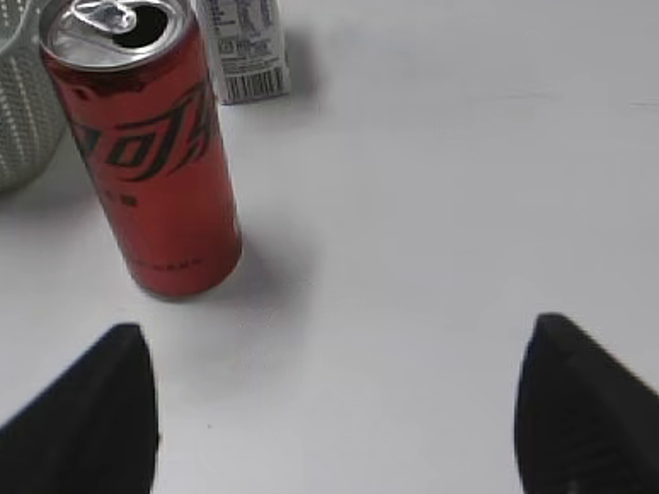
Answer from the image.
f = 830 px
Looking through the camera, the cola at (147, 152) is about 12.1 in away.
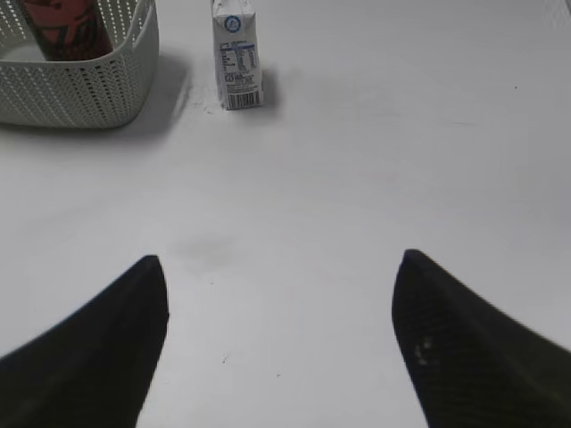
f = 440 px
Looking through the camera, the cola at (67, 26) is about 14.1 in away.
